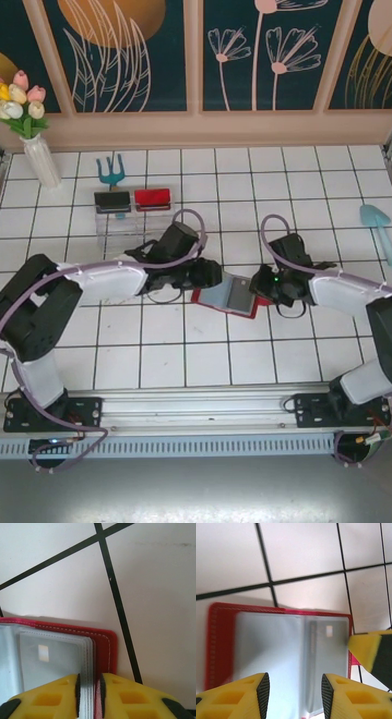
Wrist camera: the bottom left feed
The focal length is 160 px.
The forward offset of the greyish card at 52,661 from the gripper's fingertips along the approach axis is 15 mm.
Getting the TCP in line with the greyish card at 52,661 takes 25 mm left and 2 mm up.
